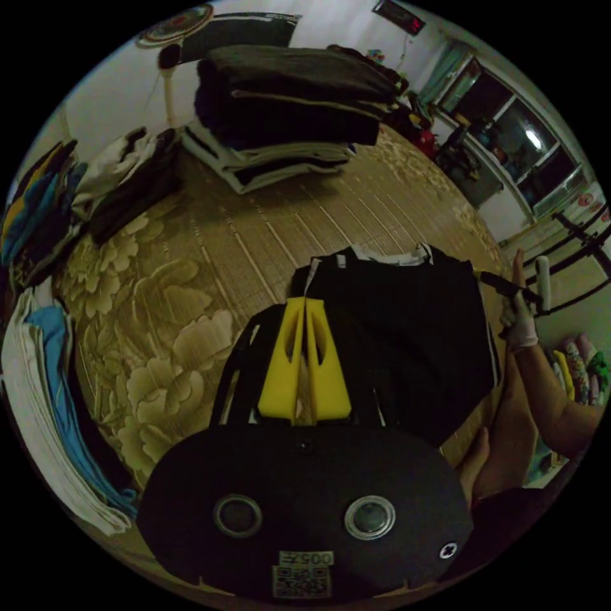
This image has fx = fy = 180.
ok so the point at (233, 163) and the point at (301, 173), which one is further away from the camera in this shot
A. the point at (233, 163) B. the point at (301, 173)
B
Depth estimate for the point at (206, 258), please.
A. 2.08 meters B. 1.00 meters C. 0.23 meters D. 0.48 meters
C
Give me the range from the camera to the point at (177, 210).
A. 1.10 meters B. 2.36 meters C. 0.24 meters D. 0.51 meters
C
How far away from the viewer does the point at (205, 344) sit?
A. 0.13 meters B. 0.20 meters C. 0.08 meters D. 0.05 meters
B
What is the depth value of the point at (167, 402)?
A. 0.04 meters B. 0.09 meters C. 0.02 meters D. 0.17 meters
D
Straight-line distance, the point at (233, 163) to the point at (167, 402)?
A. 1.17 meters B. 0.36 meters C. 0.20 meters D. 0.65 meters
B
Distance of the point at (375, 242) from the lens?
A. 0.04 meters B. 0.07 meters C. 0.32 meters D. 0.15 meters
C
